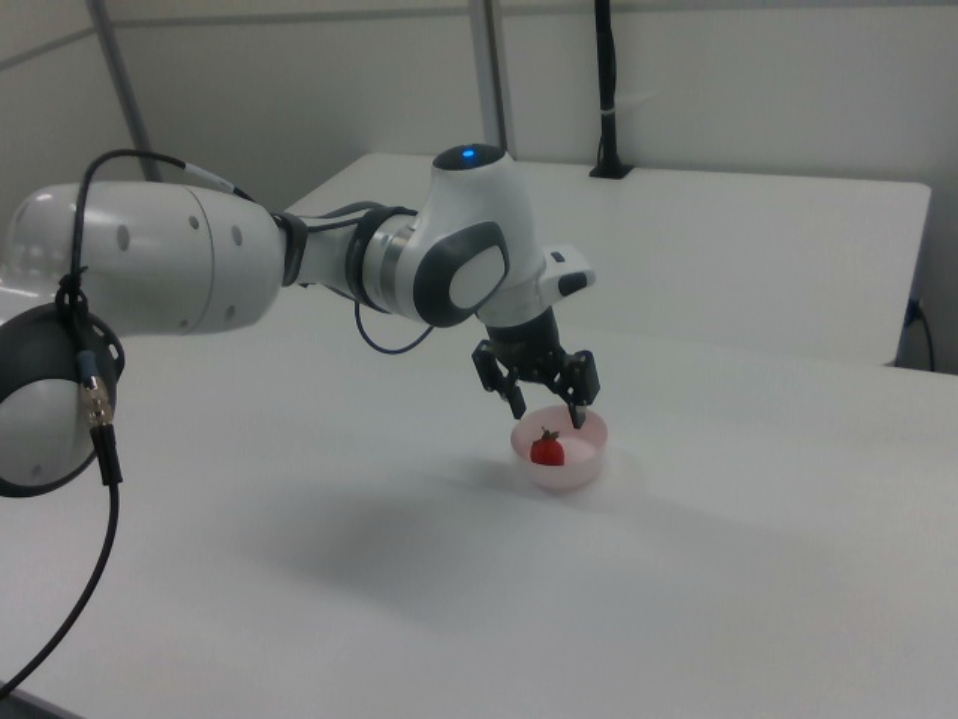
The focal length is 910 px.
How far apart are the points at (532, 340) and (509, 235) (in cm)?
13.2
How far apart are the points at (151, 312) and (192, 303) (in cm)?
2.8
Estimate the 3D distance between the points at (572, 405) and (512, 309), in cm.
15.7
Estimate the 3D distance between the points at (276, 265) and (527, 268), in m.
0.298
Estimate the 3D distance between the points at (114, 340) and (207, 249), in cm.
9.2
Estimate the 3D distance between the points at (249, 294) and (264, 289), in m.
0.014
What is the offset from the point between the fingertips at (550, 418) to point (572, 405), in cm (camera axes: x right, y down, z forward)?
2.1, -1.9, -5.5
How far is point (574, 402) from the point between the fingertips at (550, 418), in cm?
6.7
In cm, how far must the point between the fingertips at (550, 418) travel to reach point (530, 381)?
7.0
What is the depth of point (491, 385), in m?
1.056
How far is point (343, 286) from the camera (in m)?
0.885
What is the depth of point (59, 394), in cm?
52.9
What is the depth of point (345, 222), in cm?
87.3
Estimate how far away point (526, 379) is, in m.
1.022
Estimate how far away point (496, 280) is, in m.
0.849
